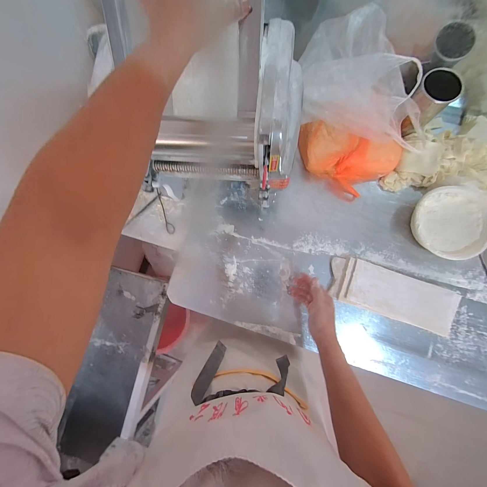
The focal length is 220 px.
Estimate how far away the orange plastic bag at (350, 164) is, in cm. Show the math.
Edges: (298, 137), (397, 165)
True size: about 29.6 cm
Apparent size = sqrt((397 - 298)^2 + (165 - 137)^2) = 103 px
Depth = focal length * true size / apparent size = 220 * 29.6 / 103 = 63.2 cm
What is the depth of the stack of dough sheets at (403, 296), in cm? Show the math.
Edges: (331, 273), (454, 316)
True size: about 35.8 cm
Apparent size = sqrt((454 - 331)^2 + (316 - 273)^2) = 130 px
Depth = focal length * true size / apparent size = 220 * 35.8 / 130 = 60.6 cm
